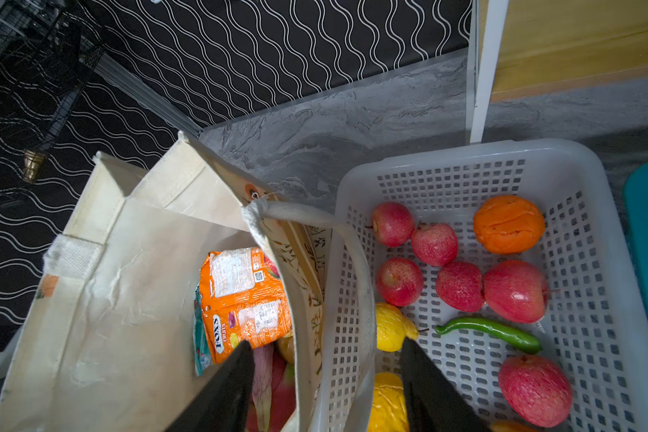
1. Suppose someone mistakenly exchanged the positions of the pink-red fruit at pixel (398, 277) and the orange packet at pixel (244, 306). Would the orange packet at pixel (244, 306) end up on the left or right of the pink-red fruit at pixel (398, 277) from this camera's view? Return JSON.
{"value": "right"}
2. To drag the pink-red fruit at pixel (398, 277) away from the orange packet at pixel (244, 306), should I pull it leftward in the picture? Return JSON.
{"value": "no"}
